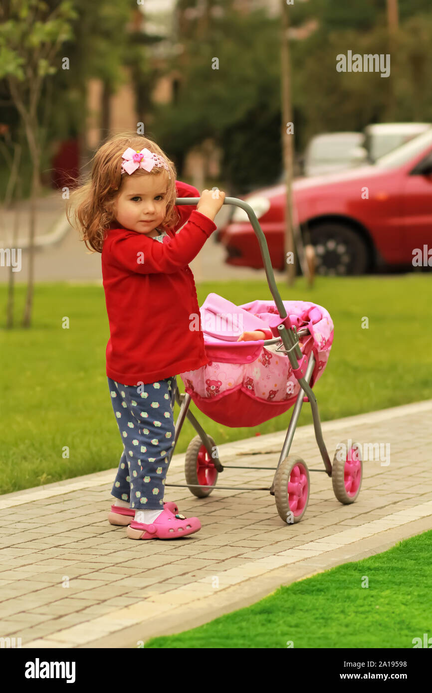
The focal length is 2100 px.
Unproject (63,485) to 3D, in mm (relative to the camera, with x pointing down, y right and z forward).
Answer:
(725, -798, 10942)

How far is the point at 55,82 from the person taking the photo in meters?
48.7

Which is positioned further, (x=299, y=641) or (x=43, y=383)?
(x=43, y=383)

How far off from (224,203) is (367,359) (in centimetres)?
945

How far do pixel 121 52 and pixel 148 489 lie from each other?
56410 mm

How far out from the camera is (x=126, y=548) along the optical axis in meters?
8.86

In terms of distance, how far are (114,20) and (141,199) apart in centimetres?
4911

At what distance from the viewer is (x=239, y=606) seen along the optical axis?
7373 millimetres

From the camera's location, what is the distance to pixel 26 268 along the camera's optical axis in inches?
1400

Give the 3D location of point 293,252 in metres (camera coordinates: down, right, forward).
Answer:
(-1.21, 1.00, 26.90)

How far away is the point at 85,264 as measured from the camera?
3775 cm

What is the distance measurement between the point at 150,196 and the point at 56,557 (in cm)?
156

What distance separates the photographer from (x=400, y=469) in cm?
1139

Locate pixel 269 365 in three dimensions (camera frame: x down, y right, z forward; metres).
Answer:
(0.09, 0.25, 9.58)

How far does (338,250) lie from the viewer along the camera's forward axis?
28185 mm

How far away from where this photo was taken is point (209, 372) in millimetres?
9367

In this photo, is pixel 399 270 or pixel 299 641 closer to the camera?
pixel 299 641

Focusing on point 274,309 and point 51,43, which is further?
point 51,43

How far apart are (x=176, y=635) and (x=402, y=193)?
20425 millimetres

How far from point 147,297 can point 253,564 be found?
1249 millimetres

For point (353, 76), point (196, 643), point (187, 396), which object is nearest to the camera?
point (196, 643)

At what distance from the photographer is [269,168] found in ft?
251

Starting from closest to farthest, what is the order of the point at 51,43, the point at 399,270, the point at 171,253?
the point at 171,253 → the point at 51,43 → the point at 399,270
